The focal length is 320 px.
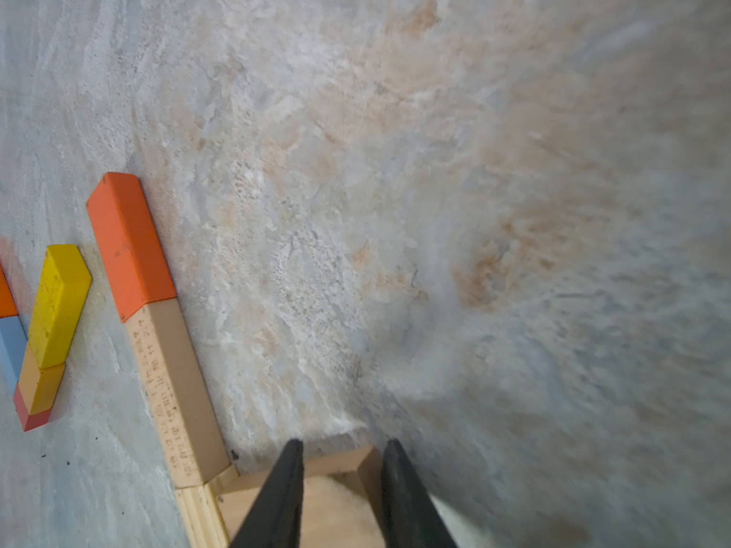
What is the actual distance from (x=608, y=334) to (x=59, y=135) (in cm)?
29.0

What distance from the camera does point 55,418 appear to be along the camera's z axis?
9.88 inches

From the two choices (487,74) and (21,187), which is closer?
(487,74)

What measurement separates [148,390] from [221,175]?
3.81 inches

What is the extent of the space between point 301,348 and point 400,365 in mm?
37

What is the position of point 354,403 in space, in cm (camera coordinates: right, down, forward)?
(-0.4, 4.0, 10.5)

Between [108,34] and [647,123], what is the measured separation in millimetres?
221

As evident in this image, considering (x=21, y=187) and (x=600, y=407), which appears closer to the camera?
(x=600, y=407)

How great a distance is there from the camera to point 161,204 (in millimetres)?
146

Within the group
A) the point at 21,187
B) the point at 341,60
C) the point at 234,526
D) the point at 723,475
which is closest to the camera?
the point at 723,475

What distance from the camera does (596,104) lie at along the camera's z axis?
69 mm

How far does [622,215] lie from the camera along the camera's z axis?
0.226ft

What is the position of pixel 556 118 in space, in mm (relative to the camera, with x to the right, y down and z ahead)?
(41, -31, 72)

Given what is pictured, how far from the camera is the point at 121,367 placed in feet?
0.60

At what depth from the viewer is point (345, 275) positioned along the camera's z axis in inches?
3.99

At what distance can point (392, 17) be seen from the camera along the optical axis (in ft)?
0.28

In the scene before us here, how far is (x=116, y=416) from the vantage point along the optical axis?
0.633ft
